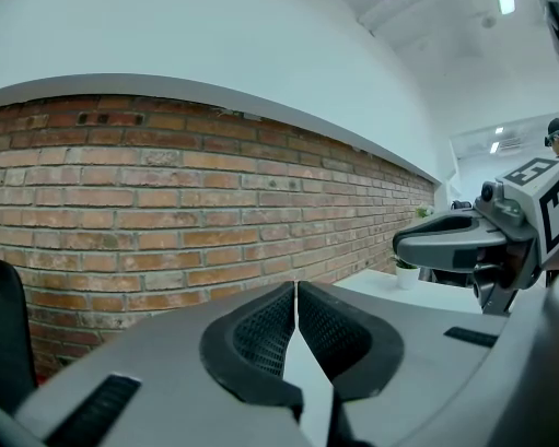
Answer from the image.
Estimate the camera's range to pixel (364, 156). 94.2 cm
How far away does pixel (423, 198) sit from the point where this was shot? 167.3 cm
distance from camera to pixel (415, 156)? 110.9 cm
Pixel (270, 231) — depth? 62.2 cm
Say whether pixel (427, 131) is located less than 84 cm from the camera that shot this. nope
Taking depth into account, what's the distance between pixel (194, 246) and pixel (270, 231)? 26.9 cm
